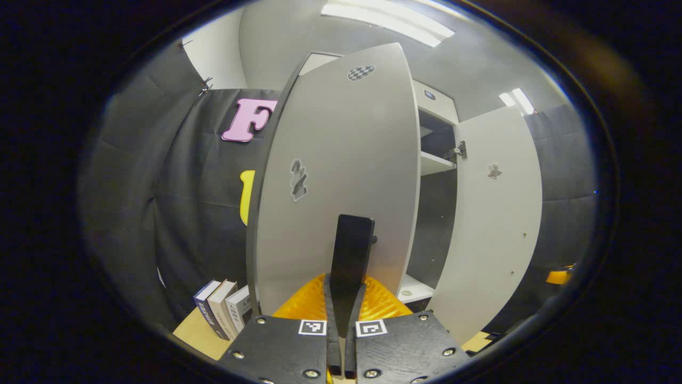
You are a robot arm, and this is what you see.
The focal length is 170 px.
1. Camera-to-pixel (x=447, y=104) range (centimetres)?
~28.6 centimetres
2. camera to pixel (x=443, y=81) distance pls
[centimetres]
~30.3 centimetres
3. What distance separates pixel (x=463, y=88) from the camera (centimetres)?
~30.6 centimetres
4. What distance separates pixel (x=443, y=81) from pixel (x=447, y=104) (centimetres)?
~12.1 centimetres
